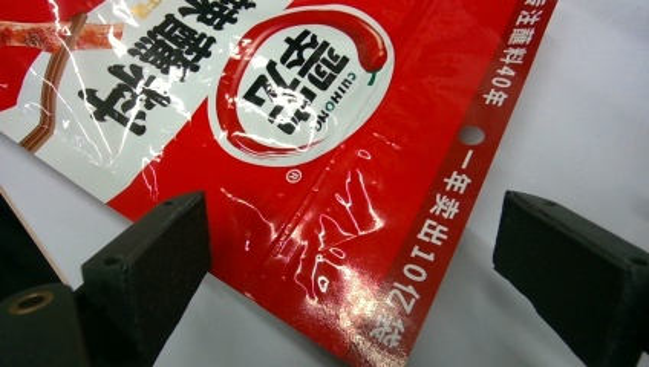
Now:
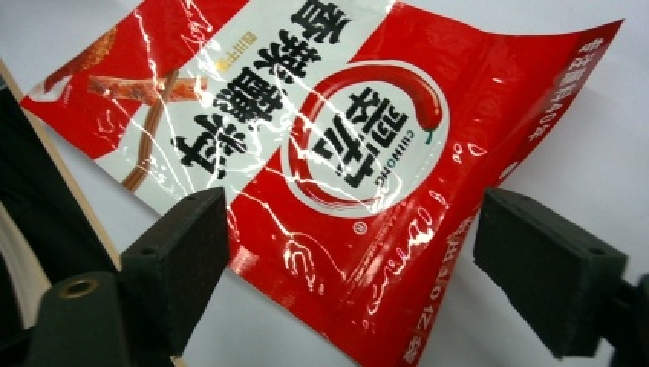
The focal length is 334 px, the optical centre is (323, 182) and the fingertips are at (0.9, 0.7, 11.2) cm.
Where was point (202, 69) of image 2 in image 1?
[117, 14]
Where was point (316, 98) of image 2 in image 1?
[248, 44]
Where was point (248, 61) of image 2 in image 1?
[172, 8]
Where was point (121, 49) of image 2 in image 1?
out of view
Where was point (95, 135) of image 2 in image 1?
out of view
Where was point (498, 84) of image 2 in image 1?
[446, 25]
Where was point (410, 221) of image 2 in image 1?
[351, 164]
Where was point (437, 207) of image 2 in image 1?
[381, 148]
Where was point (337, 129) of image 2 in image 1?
[271, 74]
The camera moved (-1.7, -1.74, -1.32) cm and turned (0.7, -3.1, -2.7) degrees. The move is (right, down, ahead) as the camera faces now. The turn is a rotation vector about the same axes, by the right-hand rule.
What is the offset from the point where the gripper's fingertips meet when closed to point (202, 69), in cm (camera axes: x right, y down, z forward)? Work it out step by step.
Same point in image 1: (117, 14)
Lens distortion: small
Without the rotation = (117, 14) rotated by (-0.7, 3.1, 2.7) degrees = (150, 15)
Disparity in y = 15 − 69 = -54 px
Pixels from centre = 15 − 182 = -167 px
Depth = (focal length × move down − pixels from centre × move ahead) / disparity = (334 × (-1.74) − (-167) × (-1.32)) / (-54) = (-581.16 − 220.44) / (-54) = -801.6 / (-54) = 14.8 cm
Right of the camera = (x − centre x) × depth / focal length = (202 − 323) × 14.8 / 334 = -5.4 cm
Down from the camera = (y − centre y) × depth / focal length = (69 − 182) × 14.8 / 334 = -5.0 cm
From the fingertips = (right, down, depth) − fingertips = (-5.4, -5.0, 14.8) − (0.9, 0.7, 11.2) = (-6.3, -5.7, 3.6) cm
Between the fingers? no
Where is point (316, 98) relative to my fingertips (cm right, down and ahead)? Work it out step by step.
Same point in image 1: (248, 44)
Lens distortion: small
Without the rotation = (248, 44) rotated by (-0.7, 3.1, 2.7) degrees = (273, 47)
Disparity in y = 47 − 98 = -51 px
Pixels from centre = 47 − 182 = -135 px
Depth = (focal length × move down − pixels from centre × move ahead) / disparity = (334 × (-1.74) − (-135) × (-1.32)) / (-51) = (-581.16 − 178.2) / (-51) = -759.36 / (-51) = 14.9 cm
Right of the camera = (x − centre x) × depth / focal length = (316 − 323) × 14.9 / 334 = -0.3 cm
Down from the camera = (y − centre y) × depth / focal length = (98 − 182) × 14.9 / 334 = -3.7 cm
From the fingertips = (right, down, depth) − fingertips = (-0.3, -3.7, 14.9) − (0.9, 0.7, 11.2) = (-1.2, -4.4, 3.7) cm
Between the fingers? no
